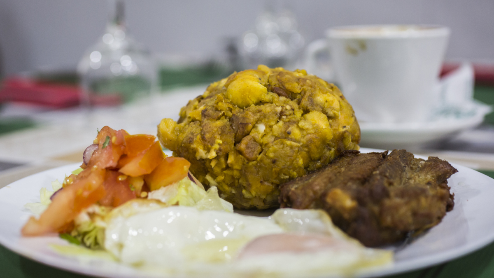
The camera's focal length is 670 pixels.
(1) Find the distance between the fried meat piece seen at (376, 194) and the camera. Report lengths in cm.
Solution: Depth: 27.4 cm.
(2) How far is the fried meat piece seen at (376, 194) to the fried egg seen at (237, 243) (cm)?
Solution: 6.0 cm or so.
(3) Distance from camera: which is greater, the white coffee cup seen at (389, 69) or the fried egg seen at (237, 243)?
Solution: That would be the white coffee cup.
